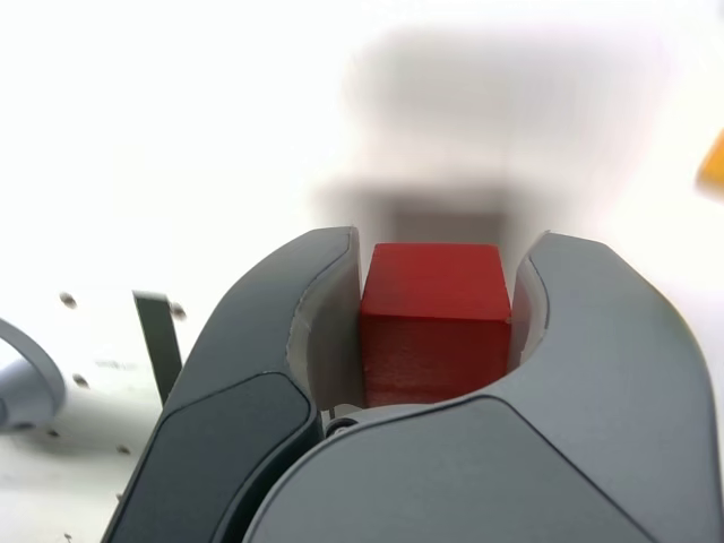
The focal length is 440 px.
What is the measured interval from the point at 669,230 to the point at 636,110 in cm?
5.9

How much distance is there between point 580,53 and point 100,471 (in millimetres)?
404

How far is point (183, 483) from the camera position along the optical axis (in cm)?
6.1

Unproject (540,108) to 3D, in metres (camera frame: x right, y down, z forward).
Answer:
(0.072, -0.065, 0.173)

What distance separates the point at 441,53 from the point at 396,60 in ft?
0.056

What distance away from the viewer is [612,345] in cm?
6.9

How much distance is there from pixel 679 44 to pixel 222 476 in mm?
199

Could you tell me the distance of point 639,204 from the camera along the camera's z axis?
0.623 ft

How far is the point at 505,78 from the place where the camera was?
0.169 metres

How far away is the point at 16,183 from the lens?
0.697 feet

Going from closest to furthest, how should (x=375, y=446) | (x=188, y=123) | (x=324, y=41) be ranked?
(x=375, y=446) → (x=324, y=41) → (x=188, y=123)

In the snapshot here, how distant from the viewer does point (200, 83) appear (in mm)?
180

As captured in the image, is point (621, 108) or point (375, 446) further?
point (621, 108)

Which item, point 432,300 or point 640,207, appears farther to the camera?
point 640,207

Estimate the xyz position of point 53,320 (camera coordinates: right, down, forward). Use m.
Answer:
(-0.179, 0.029, 0.257)

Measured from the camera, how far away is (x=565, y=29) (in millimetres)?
159

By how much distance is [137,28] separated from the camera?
0.171m

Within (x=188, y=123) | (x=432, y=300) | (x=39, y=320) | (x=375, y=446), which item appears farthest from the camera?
(x=39, y=320)

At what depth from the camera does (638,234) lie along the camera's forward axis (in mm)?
197

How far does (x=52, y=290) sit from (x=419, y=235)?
0.673 ft

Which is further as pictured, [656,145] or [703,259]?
[703,259]

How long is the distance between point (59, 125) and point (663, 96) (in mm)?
252

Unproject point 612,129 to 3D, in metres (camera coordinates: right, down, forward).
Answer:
(0.102, -0.057, 0.175)
